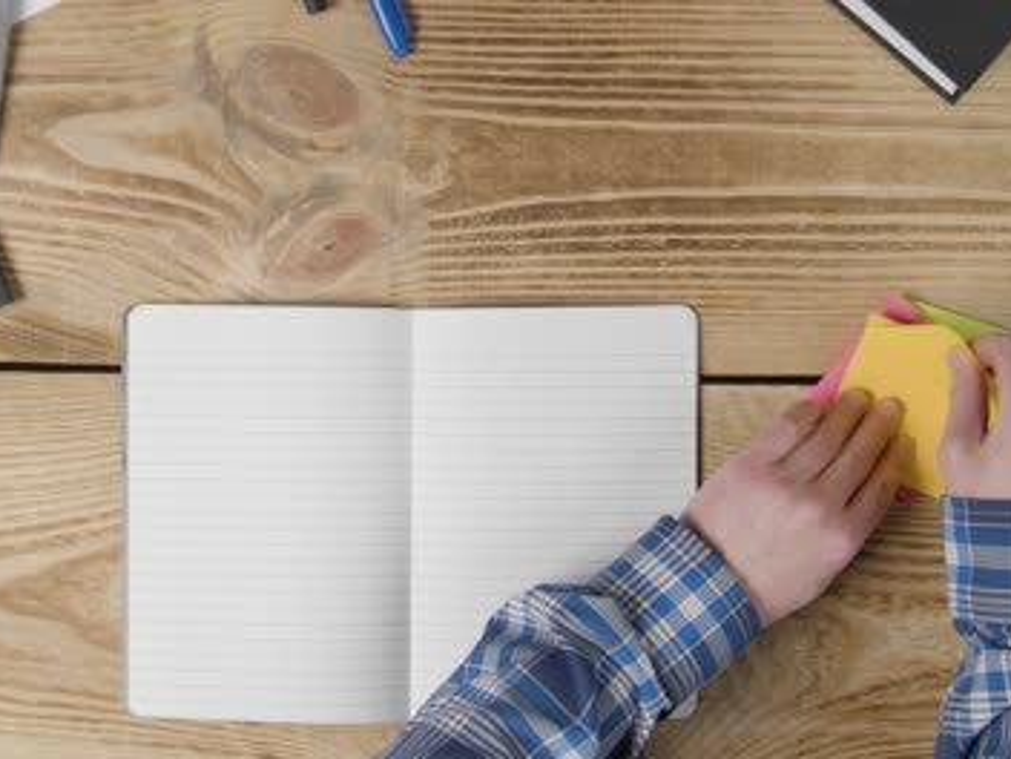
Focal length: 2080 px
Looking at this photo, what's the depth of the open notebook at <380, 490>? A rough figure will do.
41 inches
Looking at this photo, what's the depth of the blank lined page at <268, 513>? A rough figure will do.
41 inches
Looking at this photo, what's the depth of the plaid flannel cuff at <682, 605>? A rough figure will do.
41 inches
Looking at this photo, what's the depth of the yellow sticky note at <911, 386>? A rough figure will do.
40 inches
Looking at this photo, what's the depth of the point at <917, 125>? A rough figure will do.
41 inches
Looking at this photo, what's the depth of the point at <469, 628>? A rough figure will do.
41 inches
